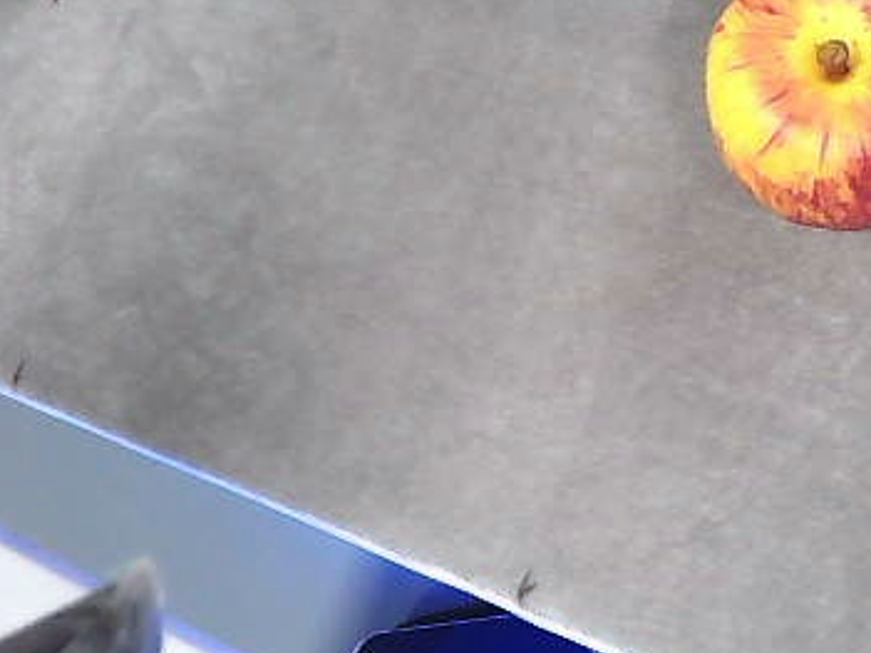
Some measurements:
How far is the apple beyond where the jaws currently end, along the gripper axis in cm? Roughly is fine.
Approx. 17 centimetres.

Which horizontal and vertical shift centers the end effector on the apple in cm? Roughly is fine.
Jog 7 centimetres right and 5 centimetres up.

